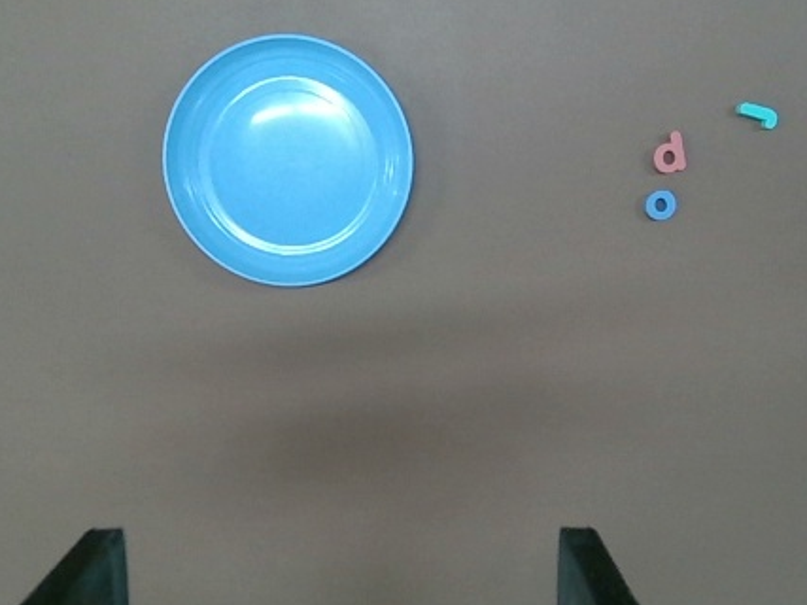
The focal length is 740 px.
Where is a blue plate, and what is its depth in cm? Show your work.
Location: (286, 144)
Edge pixels: (288, 34), (288, 284)
Span in pixels = 284 - 34 = 250 px
Real span ≈ 19.8 cm
Distance = focal length × real span / span in pixels = 740 × 19.8 / 250 = 58.6 cm
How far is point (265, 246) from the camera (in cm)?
60.7
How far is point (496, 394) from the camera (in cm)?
63.6
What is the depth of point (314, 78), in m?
0.59
